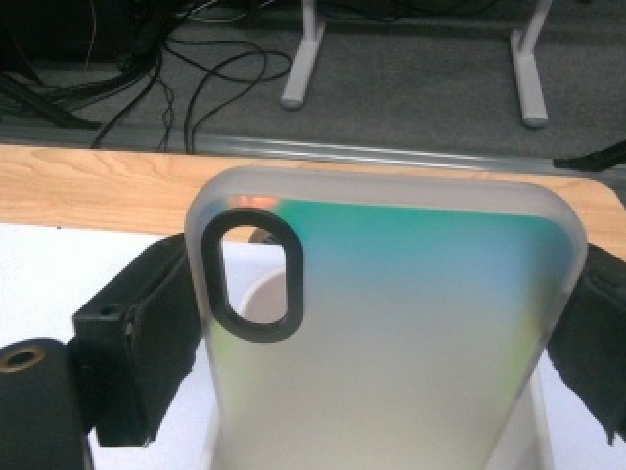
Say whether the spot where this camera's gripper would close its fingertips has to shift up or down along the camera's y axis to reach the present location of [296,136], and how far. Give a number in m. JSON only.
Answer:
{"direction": "up", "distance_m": 0.302}

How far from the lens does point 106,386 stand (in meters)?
0.068

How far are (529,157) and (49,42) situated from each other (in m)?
1.484

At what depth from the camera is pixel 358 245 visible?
7.1cm

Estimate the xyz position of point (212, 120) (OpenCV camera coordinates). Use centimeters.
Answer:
(-31.5, -35.8, 133.8)

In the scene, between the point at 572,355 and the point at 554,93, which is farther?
the point at 554,93

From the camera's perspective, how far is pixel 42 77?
147.1 centimetres

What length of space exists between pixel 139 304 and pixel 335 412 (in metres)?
0.049

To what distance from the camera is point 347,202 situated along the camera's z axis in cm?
6.7

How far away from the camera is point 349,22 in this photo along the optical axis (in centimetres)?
163.1

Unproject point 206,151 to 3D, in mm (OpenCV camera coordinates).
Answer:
(-311, -243, 1251)

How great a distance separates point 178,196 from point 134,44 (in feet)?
4.423

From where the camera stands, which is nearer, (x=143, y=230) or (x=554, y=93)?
(x=143, y=230)

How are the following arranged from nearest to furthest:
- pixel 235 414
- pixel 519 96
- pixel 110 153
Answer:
pixel 235 414, pixel 110 153, pixel 519 96

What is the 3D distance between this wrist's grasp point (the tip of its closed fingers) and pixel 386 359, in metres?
0.034

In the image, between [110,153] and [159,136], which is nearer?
[110,153]

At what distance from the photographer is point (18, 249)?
0.285m

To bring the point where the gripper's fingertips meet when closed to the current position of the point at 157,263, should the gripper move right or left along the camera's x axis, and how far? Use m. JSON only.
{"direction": "left", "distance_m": 0.041}

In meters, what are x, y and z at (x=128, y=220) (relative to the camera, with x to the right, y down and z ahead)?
(-0.138, -0.011, 0.321)

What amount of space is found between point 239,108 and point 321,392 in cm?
136.9

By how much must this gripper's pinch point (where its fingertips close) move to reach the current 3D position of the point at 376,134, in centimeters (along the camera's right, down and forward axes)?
(17.8, -30.7, 115.2)

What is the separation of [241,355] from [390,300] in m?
0.032

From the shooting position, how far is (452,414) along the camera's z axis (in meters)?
0.090

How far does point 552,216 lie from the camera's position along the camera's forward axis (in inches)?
2.60

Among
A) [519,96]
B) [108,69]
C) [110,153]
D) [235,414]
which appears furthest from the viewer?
[108,69]

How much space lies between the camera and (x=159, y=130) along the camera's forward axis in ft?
4.351

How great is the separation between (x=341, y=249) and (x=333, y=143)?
3.950 ft
